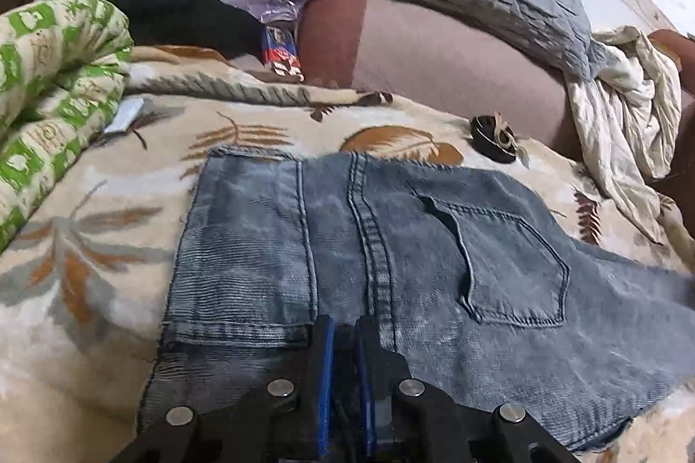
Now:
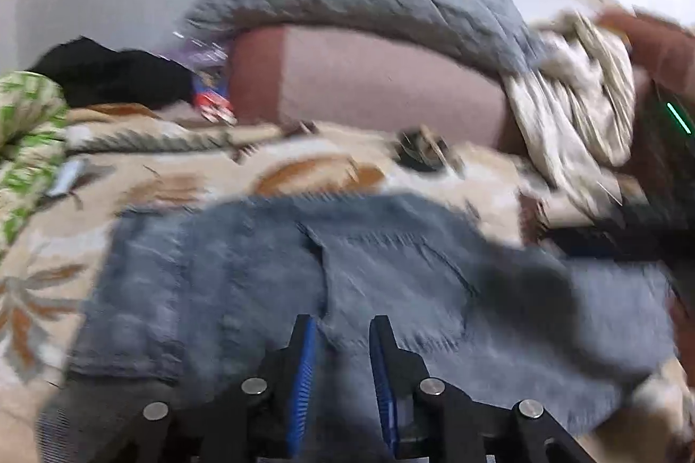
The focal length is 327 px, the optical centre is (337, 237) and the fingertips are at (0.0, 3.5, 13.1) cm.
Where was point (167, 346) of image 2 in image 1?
[301, 308]
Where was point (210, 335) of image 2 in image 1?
[352, 294]
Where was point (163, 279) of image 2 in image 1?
[281, 228]
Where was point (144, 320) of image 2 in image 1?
[266, 275]
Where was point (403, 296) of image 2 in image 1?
[514, 271]
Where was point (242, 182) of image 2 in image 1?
[327, 141]
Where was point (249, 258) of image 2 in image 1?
[375, 214]
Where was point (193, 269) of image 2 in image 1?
[313, 220]
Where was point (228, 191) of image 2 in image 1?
[313, 148]
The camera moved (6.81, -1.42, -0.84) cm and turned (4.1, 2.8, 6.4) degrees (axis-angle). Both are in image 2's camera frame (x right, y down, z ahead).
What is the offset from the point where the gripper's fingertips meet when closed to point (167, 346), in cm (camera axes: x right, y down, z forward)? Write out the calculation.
Same point in image 1: (301, 308)
Lens distortion: too large to triangulate
Depth ≈ 14.3 cm
Right of the camera ≈ -8.6 cm
Down from the camera ≈ 5.5 cm
Offset = (right, down, depth) - fingertips = (-8.6, 5.5, 14.3) - (0.0, 3.5, 13.1) = (-8.6, 2.0, 1.2) cm
Would the fingertips close on that exact spot? no
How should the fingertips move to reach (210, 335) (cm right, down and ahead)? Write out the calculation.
Same point in image 1: (352, 294)
Lens distortion: too large to triangulate
Depth ≈ 15.4 cm
Right of the camera ≈ -6.6 cm
Down from the camera ≈ 5.0 cm
Offset = (right, down, depth) - fingertips = (-6.6, 5.0, 15.4) - (0.0, 3.5, 13.1) = (-6.6, 1.5, 2.3) cm
Would the fingertips close on that exact spot? no
